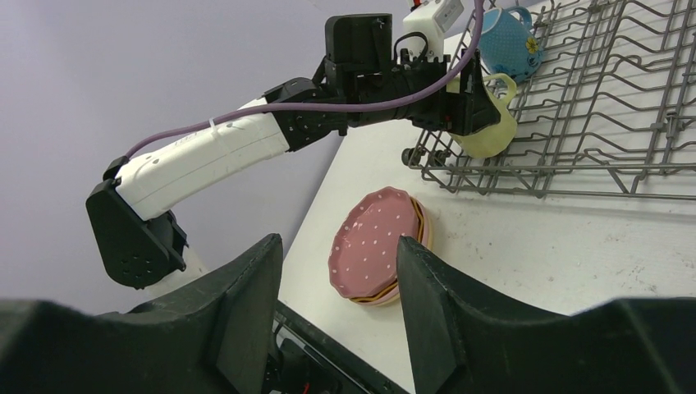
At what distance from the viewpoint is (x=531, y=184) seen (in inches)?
19.09

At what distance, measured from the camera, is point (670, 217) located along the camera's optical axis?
1.150ft

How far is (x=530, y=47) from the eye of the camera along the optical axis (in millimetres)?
539

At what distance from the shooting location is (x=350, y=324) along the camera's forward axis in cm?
61.3

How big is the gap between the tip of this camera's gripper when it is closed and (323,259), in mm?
633

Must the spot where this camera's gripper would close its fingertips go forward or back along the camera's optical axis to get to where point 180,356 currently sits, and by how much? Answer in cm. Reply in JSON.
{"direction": "back", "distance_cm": 9.3}

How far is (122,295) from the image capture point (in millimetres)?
722

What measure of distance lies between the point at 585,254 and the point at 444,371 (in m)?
0.398

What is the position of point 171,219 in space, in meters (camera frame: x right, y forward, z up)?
(-0.221, 0.450, -0.029)

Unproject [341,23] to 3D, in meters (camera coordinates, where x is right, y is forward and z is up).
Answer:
(-0.004, 0.361, 0.176)

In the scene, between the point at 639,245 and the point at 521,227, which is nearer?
the point at 639,245

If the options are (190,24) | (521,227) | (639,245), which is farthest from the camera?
(190,24)

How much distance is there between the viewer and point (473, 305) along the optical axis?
7.5 centimetres

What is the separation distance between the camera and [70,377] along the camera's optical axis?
3.8cm

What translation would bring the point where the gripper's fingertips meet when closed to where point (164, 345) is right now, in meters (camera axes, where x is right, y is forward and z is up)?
(-0.023, -0.098, -0.004)

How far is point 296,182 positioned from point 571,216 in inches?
25.44

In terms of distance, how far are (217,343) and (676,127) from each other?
1.646 feet

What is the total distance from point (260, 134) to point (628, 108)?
44.4 cm

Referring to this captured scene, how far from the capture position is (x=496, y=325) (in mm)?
53

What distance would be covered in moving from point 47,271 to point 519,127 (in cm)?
86.3

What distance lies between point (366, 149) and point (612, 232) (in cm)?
55.1

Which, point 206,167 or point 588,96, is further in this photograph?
point 588,96

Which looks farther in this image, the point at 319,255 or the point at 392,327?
the point at 319,255

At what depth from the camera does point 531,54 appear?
1.784 feet

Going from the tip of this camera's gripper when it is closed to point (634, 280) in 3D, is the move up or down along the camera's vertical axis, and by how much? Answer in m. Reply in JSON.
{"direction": "down", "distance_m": 0.065}

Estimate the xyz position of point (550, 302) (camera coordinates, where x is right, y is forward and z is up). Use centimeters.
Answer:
(22.9, 39.5, -11.9)

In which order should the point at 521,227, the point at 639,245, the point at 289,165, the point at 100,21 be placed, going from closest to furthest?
the point at 639,245 < the point at 521,227 < the point at 100,21 < the point at 289,165
